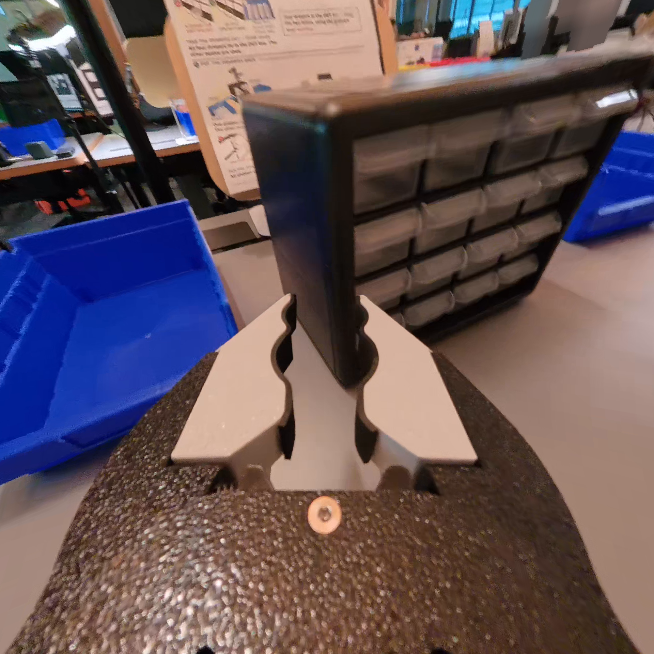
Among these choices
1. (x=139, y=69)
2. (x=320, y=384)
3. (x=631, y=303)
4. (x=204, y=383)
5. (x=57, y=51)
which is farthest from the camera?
(x=139, y=69)

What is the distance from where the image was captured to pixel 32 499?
216 mm

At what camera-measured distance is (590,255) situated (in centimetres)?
39.4

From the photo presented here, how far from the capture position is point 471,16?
183.22 inches

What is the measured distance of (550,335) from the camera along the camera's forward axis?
0.29 metres

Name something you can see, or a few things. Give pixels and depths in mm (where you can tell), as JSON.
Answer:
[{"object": "clear drawers", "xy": [446, 219]}, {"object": "black cabinet", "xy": [304, 219], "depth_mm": 184}, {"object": "blue bin", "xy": [106, 318], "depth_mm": 372}]

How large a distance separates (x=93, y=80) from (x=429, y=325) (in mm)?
2587

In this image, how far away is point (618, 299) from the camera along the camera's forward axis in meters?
0.32

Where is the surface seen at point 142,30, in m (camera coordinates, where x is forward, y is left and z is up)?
(1.090, 0.732, 1.177)

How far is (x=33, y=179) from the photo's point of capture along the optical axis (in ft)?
4.10

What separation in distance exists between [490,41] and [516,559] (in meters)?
6.15

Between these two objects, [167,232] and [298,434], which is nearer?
[298,434]

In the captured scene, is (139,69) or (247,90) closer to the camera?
(247,90)

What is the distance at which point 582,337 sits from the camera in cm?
28.9

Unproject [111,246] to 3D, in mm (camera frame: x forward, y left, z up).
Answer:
(380, 298, 112)

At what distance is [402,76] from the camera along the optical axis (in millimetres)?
206

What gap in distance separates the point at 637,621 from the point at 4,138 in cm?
227.6

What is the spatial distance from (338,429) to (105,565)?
0.667ft
